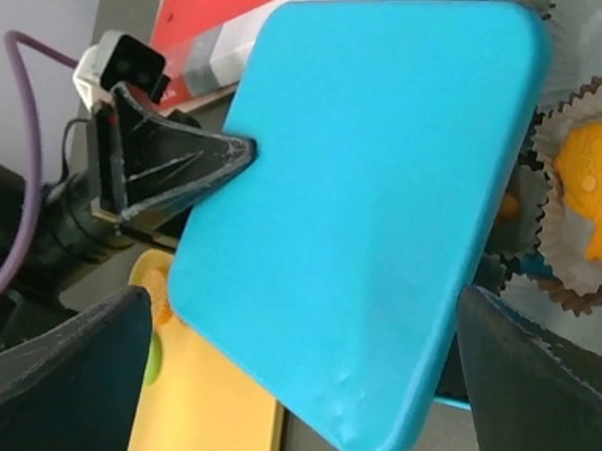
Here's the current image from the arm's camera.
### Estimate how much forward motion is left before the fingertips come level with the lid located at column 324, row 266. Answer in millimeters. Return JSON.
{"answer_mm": 75}

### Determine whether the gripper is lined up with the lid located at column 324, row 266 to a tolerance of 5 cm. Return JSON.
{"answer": false}

